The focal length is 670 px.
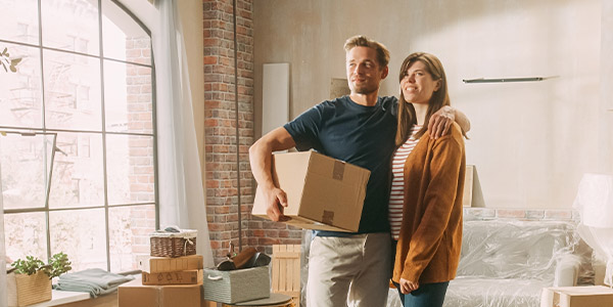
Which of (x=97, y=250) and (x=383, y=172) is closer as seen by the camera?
(x=383, y=172)

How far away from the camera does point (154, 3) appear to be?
4.96 metres

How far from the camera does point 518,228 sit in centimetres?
497

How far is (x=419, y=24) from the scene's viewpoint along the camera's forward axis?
557 centimetres

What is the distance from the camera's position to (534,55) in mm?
5168

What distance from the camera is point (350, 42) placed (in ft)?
8.82

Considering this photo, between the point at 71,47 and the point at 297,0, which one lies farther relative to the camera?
the point at 71,47

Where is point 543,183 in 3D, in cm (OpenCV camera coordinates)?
(181, 23, 514)

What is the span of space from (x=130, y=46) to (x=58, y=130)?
1115 mm

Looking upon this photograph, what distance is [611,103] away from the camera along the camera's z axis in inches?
184

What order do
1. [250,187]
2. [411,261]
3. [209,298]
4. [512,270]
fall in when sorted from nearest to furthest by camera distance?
[411,261] < [209,298] < [512,270] < [250,187]

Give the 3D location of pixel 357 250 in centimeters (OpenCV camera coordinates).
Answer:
(19, 37, 259)

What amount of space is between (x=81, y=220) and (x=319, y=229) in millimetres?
4995

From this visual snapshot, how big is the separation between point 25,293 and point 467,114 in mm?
3467

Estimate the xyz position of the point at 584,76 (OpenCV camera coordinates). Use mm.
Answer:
(2075, -575, 5016)

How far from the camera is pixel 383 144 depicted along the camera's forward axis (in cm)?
266

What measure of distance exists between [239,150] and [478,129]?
200 cm

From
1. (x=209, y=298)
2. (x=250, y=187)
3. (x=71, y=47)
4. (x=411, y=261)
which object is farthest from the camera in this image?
(x=71, y=47)

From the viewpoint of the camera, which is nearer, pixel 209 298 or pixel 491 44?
pixel 209 298

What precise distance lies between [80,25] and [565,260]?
20.0 ft

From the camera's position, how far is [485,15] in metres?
5.34

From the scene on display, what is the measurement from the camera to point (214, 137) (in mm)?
5582

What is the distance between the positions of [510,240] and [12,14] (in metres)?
5.47
